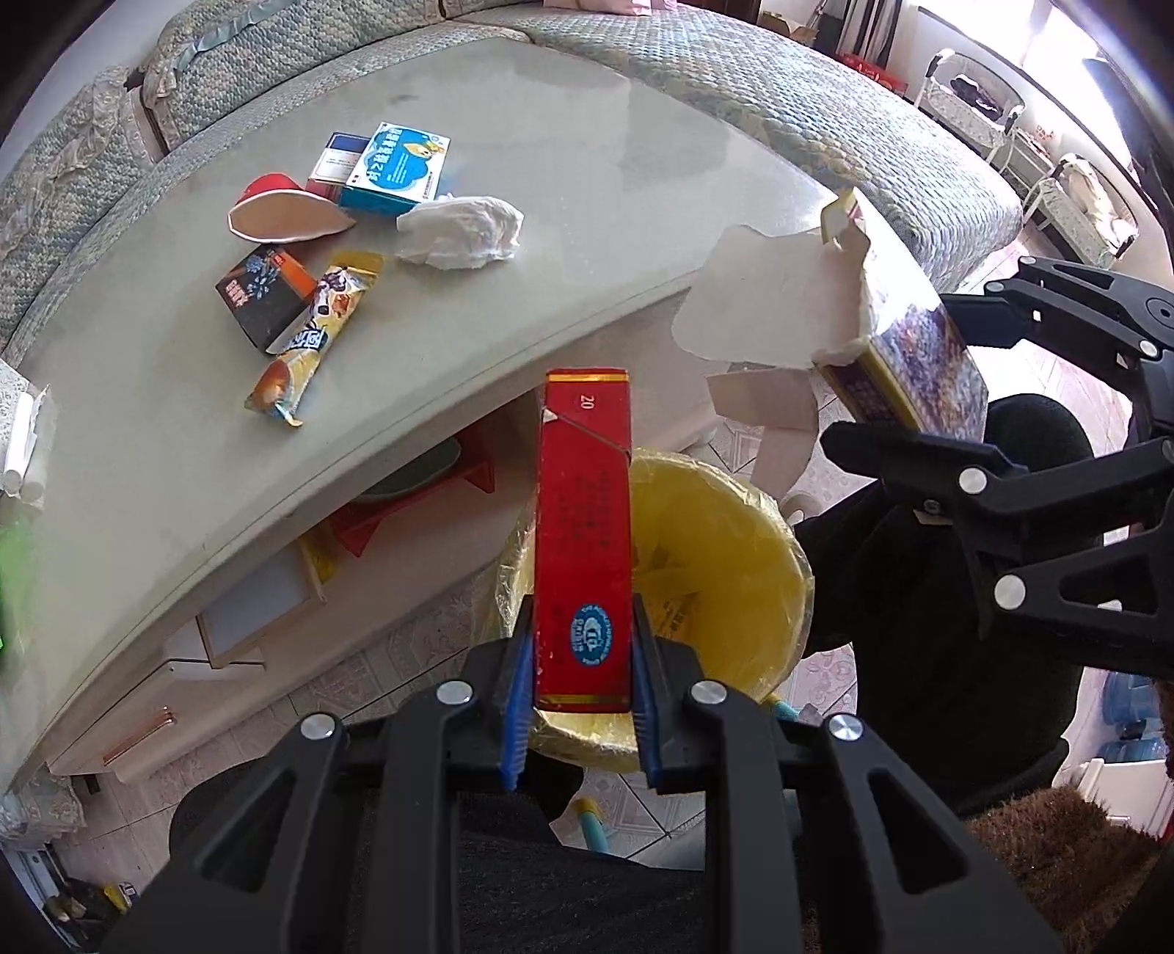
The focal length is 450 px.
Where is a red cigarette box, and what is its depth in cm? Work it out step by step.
Location: (585, 536)
Edges: (535, 541), (631, 541)
Apparent span = 631 - 535 = 96 px
Physical span ~ 2.2 cm
Depth = focal length * physical span / apparent span = 450 * 2.2 / 96 = 10.3 cm
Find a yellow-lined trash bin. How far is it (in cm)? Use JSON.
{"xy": [727, 558], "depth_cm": 43.5}
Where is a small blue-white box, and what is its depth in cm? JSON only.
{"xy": [340, 164], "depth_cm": 22.3}
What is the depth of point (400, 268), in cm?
23.2
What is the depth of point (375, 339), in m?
0.215
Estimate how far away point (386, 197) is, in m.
0.216
